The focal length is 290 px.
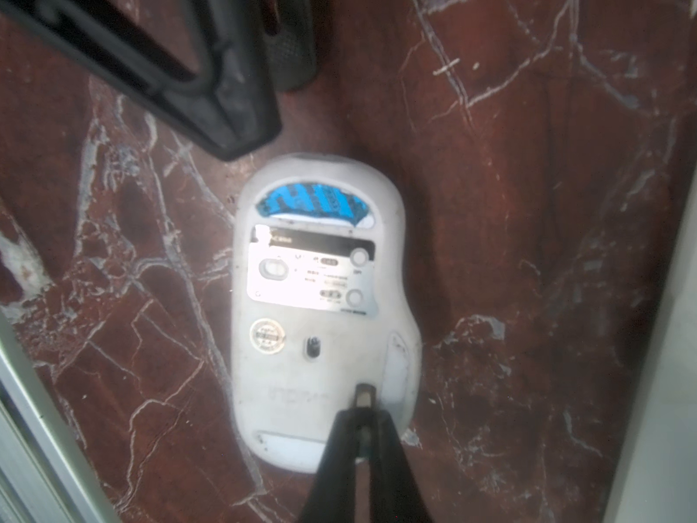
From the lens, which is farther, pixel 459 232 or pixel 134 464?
pixel 134 464

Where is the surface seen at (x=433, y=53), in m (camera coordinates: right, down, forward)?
(0.030, -0.068, 0.100)

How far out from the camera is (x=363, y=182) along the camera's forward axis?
0.085 m

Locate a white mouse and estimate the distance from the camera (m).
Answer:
(316, 317), 0.093 m

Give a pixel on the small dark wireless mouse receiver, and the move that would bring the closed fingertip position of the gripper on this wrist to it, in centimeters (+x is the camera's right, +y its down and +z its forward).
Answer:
[365, 395], offset (0.1, -1.0, -0.2)

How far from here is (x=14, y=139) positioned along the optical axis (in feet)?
0.408

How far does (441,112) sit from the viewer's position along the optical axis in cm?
10.4

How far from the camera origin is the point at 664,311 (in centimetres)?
10.6

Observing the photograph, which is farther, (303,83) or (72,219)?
(72,219)

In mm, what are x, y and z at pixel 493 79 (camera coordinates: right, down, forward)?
(51, -60, 100)

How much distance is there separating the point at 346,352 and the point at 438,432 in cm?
7.8

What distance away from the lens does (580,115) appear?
10.0cm

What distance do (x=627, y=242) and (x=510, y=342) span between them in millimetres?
56

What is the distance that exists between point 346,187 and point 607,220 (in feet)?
0.334

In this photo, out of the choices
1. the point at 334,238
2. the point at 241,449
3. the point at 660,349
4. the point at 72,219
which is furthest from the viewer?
the point at 241,449

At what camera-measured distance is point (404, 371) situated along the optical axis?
0.305 ft

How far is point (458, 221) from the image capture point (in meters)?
0.113

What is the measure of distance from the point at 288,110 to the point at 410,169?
5.0 centimetres

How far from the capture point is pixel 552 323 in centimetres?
11.9
